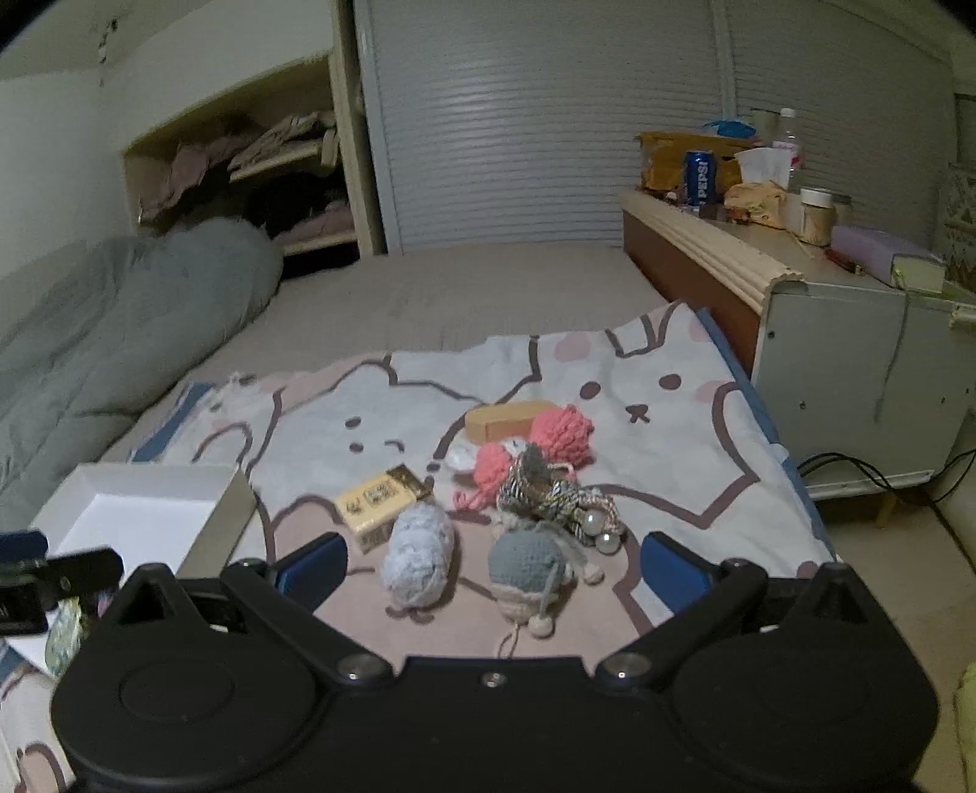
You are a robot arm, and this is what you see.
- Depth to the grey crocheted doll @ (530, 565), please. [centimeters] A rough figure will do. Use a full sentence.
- The grey crocheted doll @ (530, 565) lies at roughly 27 centimeters from the camera.
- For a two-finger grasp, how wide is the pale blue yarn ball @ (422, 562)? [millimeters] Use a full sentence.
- The real-world width of the pale blue yarn ball @ (422, 562) is close to 46 millimeters.
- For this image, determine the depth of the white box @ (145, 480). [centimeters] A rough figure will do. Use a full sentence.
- In camera coordinates, the white box @ (145, 480) has a depth of 41 centimeters.
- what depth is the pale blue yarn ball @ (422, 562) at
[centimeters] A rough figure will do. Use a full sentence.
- The pale blue yarn ball @ (422, 562) appears at a camera distance of 29 centimeters.
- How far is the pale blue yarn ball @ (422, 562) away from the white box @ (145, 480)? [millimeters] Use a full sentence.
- Measured point to point, the pale blue yarn ball @ (422, 562) and the white box @ (145, 480) are 383 millimeters apart.
